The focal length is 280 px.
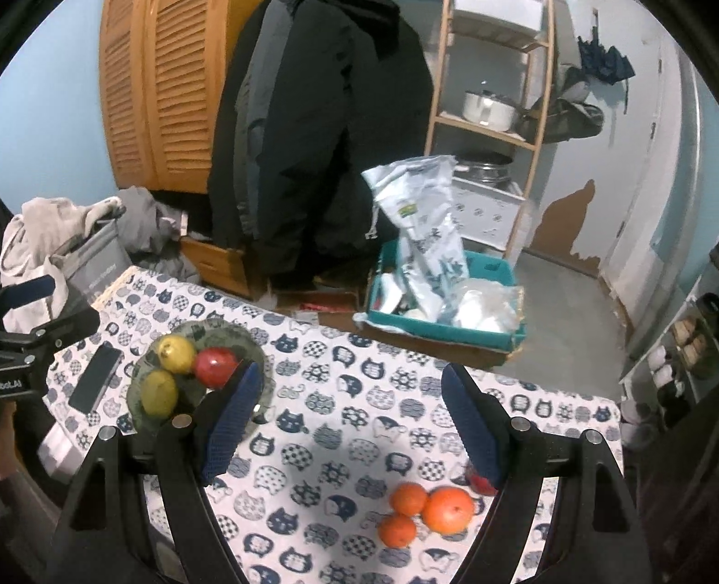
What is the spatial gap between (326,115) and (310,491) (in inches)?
24.90

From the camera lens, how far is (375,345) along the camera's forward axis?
1.490 ft

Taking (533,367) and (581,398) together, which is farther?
(533,367)

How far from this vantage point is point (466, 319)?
56.6 centimetres

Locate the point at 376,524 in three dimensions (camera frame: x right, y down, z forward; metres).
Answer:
(0.025, 0.291, 0.267)

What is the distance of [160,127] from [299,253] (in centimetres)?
65.7

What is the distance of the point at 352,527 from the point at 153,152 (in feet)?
3.708

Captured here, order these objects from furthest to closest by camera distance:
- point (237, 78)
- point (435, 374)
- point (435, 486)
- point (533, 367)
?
point (533, 367) → point (237, 78) → point (435, 374) → point (435, 486)

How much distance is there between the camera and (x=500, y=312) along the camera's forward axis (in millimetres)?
562

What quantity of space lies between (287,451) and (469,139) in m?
1.016

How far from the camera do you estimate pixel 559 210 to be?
127.6 cm

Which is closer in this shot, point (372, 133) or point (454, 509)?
point (454, 509)

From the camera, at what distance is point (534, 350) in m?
0.959

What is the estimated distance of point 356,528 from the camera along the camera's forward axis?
0.848 feet

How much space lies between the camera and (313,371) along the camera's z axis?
0.406 meters

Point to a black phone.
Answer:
[96, 379]

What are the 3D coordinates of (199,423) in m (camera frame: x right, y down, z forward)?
(-0.048, 0.040, 0.070)

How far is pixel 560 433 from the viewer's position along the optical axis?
1.144 ft

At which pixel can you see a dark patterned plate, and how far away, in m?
(252, 347), 0.448 m
